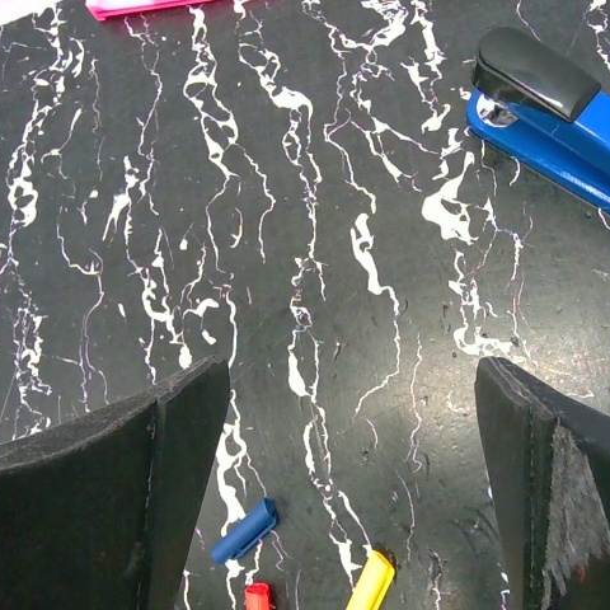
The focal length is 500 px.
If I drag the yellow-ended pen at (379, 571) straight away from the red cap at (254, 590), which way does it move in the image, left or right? Right.
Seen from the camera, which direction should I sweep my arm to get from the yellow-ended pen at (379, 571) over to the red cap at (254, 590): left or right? Left.
